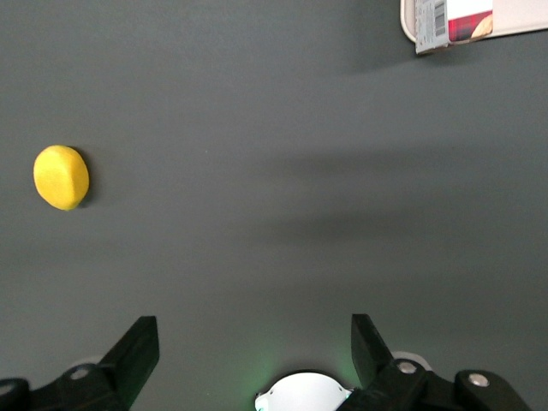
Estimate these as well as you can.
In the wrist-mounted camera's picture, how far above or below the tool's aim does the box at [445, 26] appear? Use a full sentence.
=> The gripper's vertical error to the box at [445, 26], expressed in its own frame, is 0.199 m up.
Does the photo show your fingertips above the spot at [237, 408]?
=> Yes.
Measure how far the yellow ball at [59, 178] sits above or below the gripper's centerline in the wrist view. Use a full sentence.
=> The up/down move of the end effector in its own frame that lines it up with the yellow ball at [59, 178] is 0.049 m up.
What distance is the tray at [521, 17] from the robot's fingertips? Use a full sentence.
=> The separation between the fingertips and the tray at [521, 17] measures 0.444 m.
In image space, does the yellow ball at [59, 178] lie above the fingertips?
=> Yes.
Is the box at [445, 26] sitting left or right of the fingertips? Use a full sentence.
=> Relative to the end effector, the box at [445, 26] falls on the right.
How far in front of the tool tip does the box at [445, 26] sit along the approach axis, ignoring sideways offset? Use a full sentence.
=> The approach-axis offset between the TCP and the box at [445, 26] is 0.184 m.
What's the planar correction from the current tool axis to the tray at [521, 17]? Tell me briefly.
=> Move the gripper 0.288 m right and 0.229 m up.
